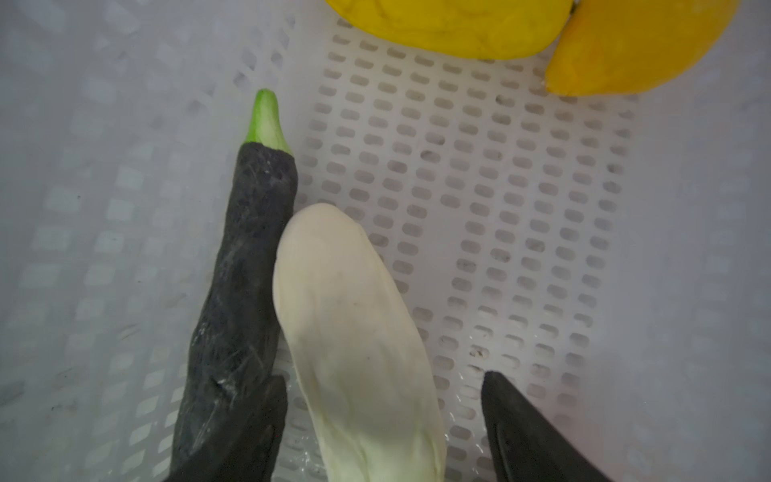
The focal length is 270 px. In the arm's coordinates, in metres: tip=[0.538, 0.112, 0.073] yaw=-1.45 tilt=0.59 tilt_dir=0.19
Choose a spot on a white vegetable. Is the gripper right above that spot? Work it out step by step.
White vegetable: pixel (354, 325)
Going straight down, the gripper lands at: (377, 386)
Gap right in the image ~ -0.009 m
Gap up in the image ~ 0.019 m
Image right, in the arm's axes = (cos(yaw), sin(yaw)) = (cos(-1.45), sin(-1.45)) = (0.121, -0.993)
Image up, in the arm's axes = (-sin(yaw), cos(yaw)) = (0.993, 0.121)
Move = gap right * image right + gap up * image up = -0.009 * (0.121, -0.993) + 0.019 * (0.993, 0.121) = (0.018, 0.011) m
Goal = tip + move = (0.538, 0.112) + (0.018, 0.011) = (0.556, 0.123) m
Length of the move = sqrt(0.018**2 + 0.011**2) = 0.021 m
Lined up (within 0.02 m)? 0.021 >= 0.02, so no
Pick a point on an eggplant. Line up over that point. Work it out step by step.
Eggplant: pixel (246, 267)
Going straight down, the gripper lands at: (377, 386)
Gap right in the image ~ -0.058 m
Gap up in the image ~ 0.039 m
Image right, in the arm's axes = (cos(yaw), sin(yaw)) = (cos(-1.45), sin(-1.45)) = (0.121, -0.993)
Image up, in the arm's axes = (-sin(yaw), cos(yaw)) = (0.993, 0.121)
Move = gap right * image right + gap up * image up = -0.058 * (0.121, -0.993) + 0.039 * (0.993, 0.121) = (0.032, 0.062) m
Goal = tip + move = (0.538, 0.112) + (0.032, 0.062) = (0.570, 0.174) m
Length of the move = sqrt(0.032**2 + 0.062**2) = 0.070 m
Lined up already (within 0.02 m)? 0.070 >= 0.02, so no
